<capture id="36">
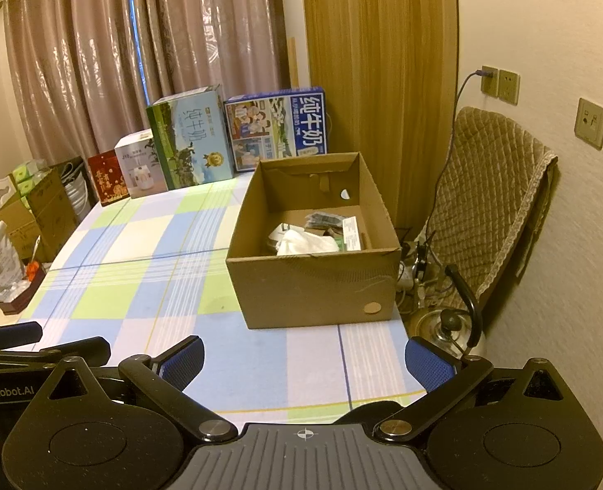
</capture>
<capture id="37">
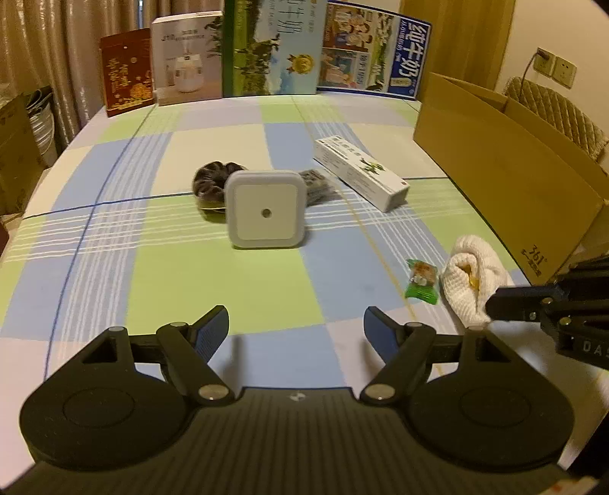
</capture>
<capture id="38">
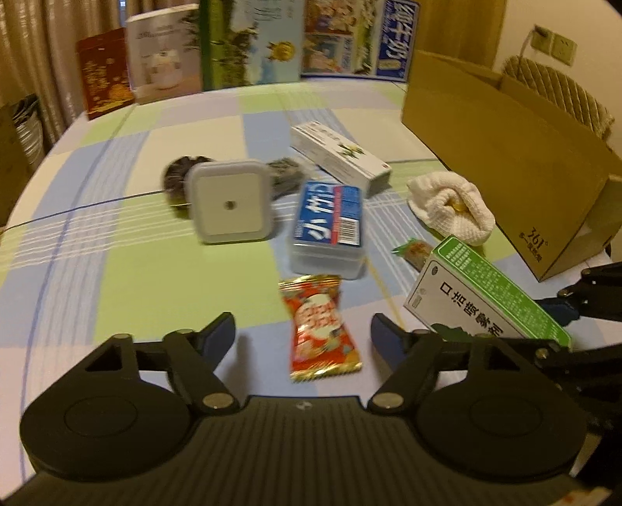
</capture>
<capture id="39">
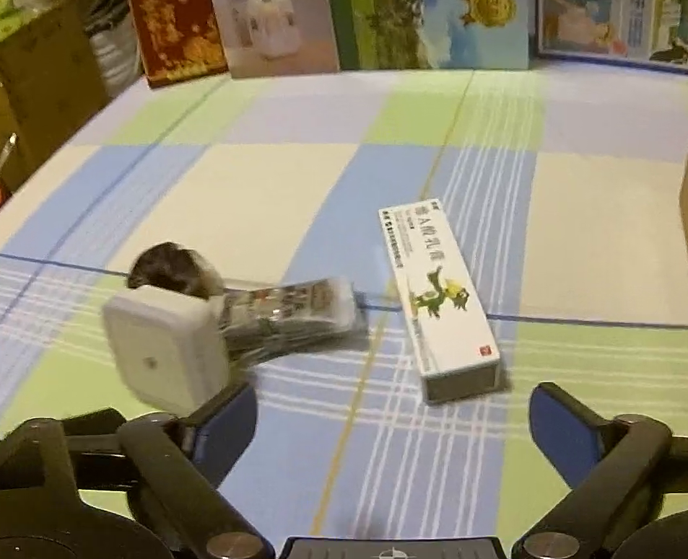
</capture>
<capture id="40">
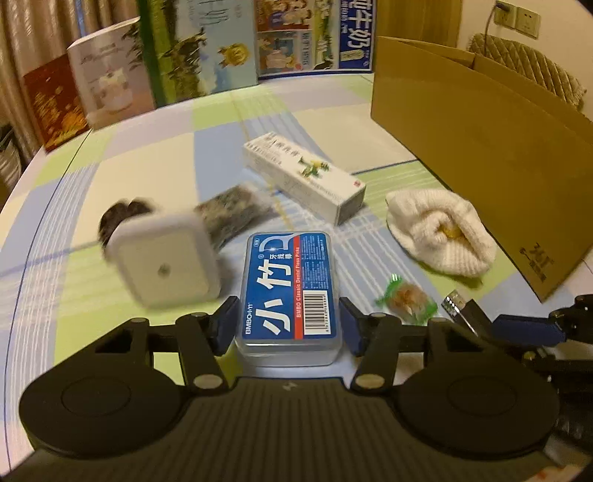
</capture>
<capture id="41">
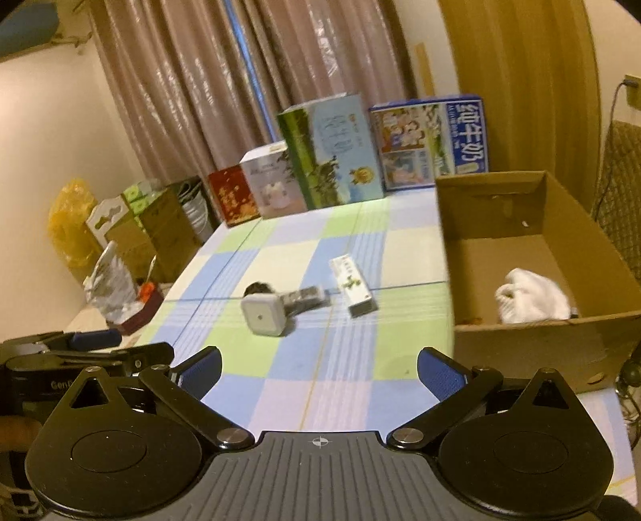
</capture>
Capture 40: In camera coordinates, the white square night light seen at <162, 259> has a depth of 6.0 inches.
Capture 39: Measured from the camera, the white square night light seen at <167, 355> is 9.9 inches away.
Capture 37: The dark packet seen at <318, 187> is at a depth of 11.3 inches.
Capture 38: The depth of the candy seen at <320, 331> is 6.6 inches.
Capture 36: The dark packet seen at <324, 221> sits 23.9 inches from the camera.
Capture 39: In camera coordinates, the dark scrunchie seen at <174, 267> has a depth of 12.4 inches.
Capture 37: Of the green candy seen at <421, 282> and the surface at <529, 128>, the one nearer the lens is the green candy seen at <421, 282>.
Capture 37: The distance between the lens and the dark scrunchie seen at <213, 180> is 10.2 inches.
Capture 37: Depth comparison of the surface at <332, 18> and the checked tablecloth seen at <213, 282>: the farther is the surface at <332, 18>.
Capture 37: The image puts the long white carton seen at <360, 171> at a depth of 11.9 inches.
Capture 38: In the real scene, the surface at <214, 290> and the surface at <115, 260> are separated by 4.0 inches, point to point.
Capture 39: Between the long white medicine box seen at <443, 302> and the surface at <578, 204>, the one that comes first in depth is the long white medicine box seen at <443, 302>.
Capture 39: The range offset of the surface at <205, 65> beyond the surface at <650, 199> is 10.4 inches.
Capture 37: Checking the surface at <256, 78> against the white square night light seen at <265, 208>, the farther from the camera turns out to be the surface at <256, 78>.
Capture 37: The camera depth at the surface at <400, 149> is 16.2 inches.
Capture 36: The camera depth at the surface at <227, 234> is 25.8 inches.
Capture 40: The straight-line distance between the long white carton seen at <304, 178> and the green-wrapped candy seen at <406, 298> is 5.0 inches.
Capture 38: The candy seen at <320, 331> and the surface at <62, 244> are 10.4 inches apart.
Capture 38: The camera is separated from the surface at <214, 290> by 7.9 inches.
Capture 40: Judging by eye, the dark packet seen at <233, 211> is 8.4 inches from the camera.
